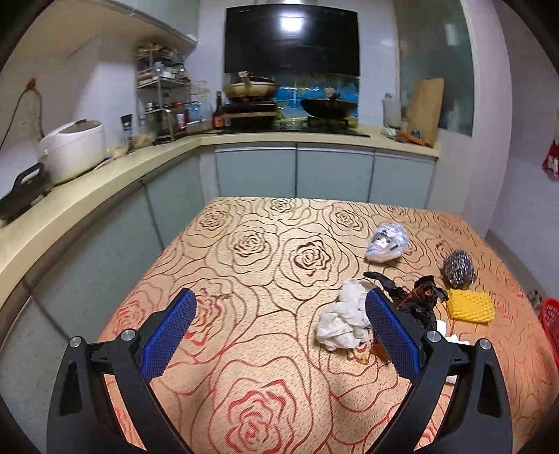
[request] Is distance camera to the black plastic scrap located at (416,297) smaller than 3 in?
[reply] No
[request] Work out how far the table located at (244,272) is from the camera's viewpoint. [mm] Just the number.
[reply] 283
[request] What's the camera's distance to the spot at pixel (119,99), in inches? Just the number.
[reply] 26.3
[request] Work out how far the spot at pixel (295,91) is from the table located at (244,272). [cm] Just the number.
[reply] 135.6
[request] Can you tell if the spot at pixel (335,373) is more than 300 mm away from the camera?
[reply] No
